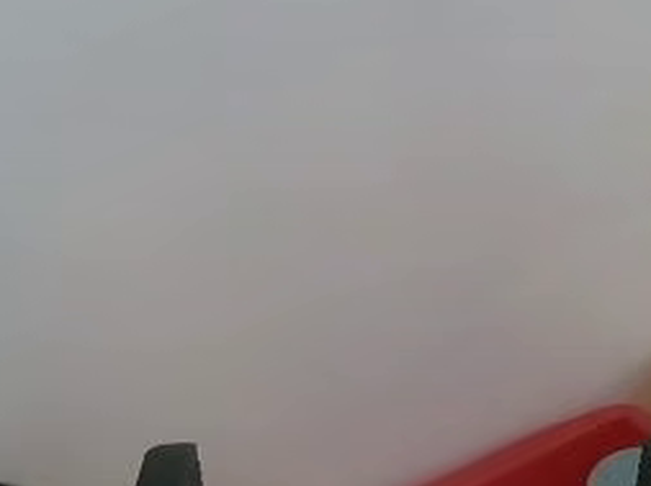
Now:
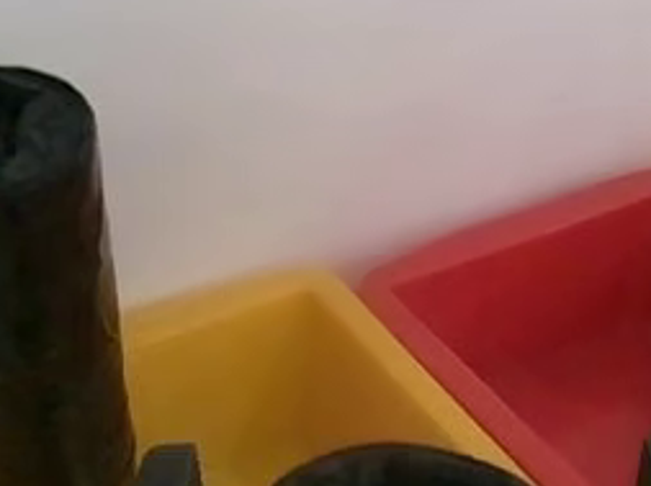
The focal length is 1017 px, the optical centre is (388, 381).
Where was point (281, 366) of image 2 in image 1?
out of view
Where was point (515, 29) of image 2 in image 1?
[390, 360]
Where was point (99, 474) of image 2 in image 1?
out of view
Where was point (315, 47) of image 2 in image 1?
[222, 412]
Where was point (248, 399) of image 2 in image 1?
out of view
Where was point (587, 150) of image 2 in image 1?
[497, 421]
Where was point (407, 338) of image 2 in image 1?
out of view
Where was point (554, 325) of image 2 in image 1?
out of view
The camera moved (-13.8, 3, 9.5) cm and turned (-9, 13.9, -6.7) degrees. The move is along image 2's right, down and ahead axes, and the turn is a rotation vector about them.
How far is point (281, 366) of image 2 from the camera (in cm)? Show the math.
In image 1: out of view, so can't triangulate
Estimated depth: about 33.1 cm
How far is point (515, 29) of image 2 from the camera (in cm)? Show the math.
In image 1: (390, 360)
Lens distortion: small
Corrected for the turn = (390, 360) rotated by (9, -13.9, 6.7) degrees = (149, 180)
Parallax in x = 149 - 515 = -366 px
Pixels from centre = 149 - 388 = -239 px
Depth = (focal length * move right - pixels from centre * move ahead) / parallax = (1017 * (-13.8) - (-239) * 9.5) / (-366) = (-14034.6 - (-2270.5)) / (-366) = -11764.1 / (-366) = 32.1 cm
